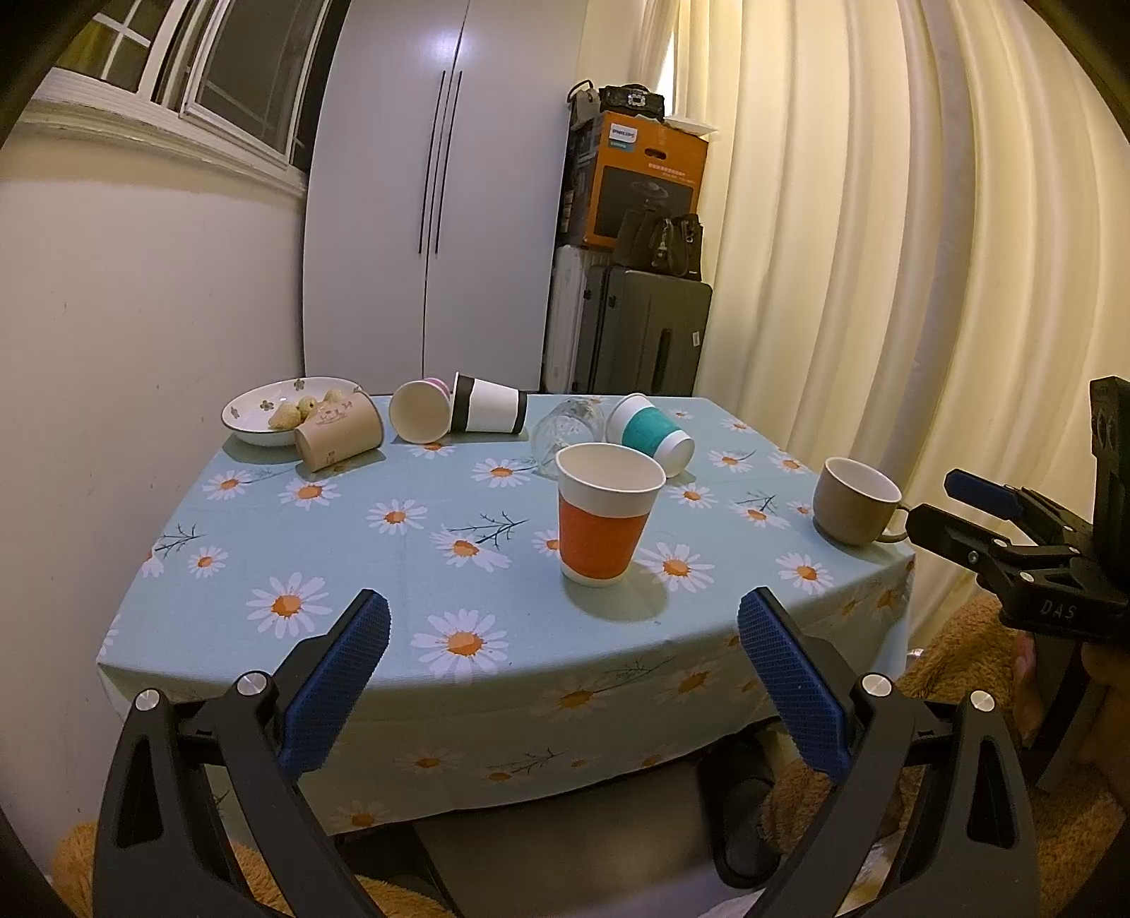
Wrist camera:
Q1. If the tan cup at (337,431) is pushed straight away from the beige mug at (855,500), which way does the tan cup at (337,431) slide in the image, right or left?
A1. left

Q2. If a marble started at the tan cup at (337,431) and rolled straight toward the left edge of the photo, would it cross the photo's centre line?
A2. no

Q3. Sliding the beige mug at (855,500) straight sideways out of the frame, which way is the longer trip, left or right?
A3. left

